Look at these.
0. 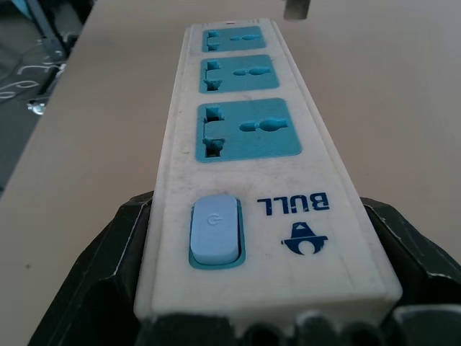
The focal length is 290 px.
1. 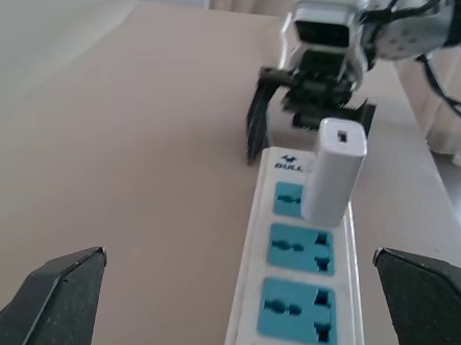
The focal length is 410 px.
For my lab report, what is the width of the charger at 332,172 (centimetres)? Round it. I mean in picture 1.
2 centimeters.
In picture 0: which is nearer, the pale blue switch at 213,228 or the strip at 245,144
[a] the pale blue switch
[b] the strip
[a] the pale blue switch
